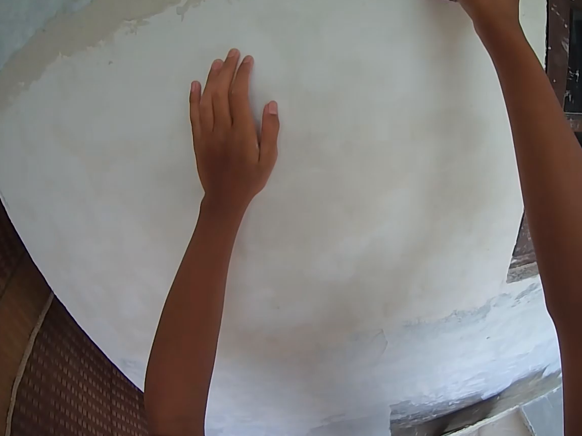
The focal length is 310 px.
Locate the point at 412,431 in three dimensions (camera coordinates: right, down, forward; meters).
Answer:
(0.434, 0.875, 0.962)

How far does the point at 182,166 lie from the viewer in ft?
1.149

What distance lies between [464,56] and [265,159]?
26.4 centimetres

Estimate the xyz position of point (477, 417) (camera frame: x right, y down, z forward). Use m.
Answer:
(0.749, 0.896, 0.962)

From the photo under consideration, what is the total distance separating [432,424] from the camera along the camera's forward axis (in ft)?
3.130

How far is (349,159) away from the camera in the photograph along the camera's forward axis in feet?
1.198

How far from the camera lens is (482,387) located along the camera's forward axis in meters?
0.783

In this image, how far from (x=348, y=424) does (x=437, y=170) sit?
890 mm

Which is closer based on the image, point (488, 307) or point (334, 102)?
point (334, 102)

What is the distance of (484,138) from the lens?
34.3 centimetres

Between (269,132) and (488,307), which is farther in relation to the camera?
(488,307)

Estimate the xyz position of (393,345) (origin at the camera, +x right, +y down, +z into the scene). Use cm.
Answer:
(19.8, 26.2, 56.8)

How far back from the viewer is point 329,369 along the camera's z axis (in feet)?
2.013

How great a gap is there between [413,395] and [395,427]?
306 millimetres

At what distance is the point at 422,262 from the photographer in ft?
1.481

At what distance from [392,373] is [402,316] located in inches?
9.26

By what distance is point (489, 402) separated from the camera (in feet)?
2.908

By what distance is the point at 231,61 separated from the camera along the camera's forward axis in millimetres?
287

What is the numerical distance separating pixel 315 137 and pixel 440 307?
1.299ft

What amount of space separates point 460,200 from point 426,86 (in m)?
0.176
